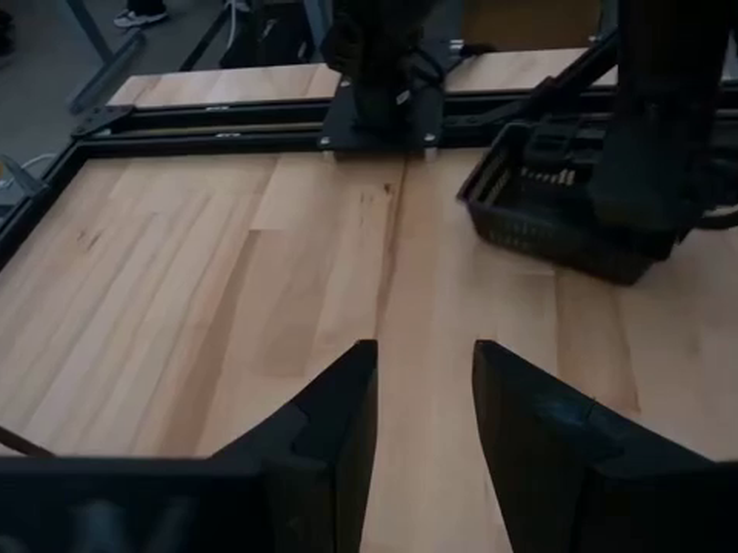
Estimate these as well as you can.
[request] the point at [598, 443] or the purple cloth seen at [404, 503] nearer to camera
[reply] no purple cloth visible
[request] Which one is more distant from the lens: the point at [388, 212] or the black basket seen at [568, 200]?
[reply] the point at [388, 212]
